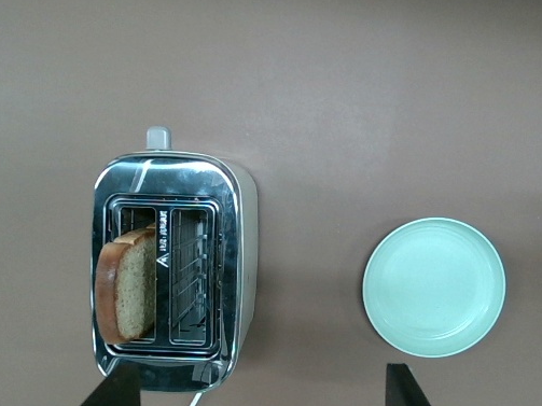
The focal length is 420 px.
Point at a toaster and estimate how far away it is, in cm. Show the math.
Location: (197, 198)
Endpoints: (171, 391), (176, 151)
Size in pixels = √((176 - 171)² + (391 - 151)²) = 240 px
Real size ≈ 24.5 cm
Distance from the camera = focal length × real size / size in pixels = 420 × 24.5 / 240 = 42.9 cm
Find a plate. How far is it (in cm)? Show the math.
Location: (434, 275)
Endpoints: (363, 287), (504, 287)
Size in pixels = 504 - 363 = 141 px
Real size ≈ 19.6 cm
Distance from the camera = focal length × real size / size in pixels = 420 × 19.6 / 141 = 58.4 cm
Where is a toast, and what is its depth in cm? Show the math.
Location: (126, 266)
Endpoints: (125, 234), (125, 341)
Size in pixels = 341 - 234 = 107 px
Real size ≈ 10.2 cm
Distance from the camera = focal length × real size / size in pixels = 420 × 10.2 / 107 = 40.0 cm
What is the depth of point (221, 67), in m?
0.578
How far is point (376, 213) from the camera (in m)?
0.590
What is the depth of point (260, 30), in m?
0.572
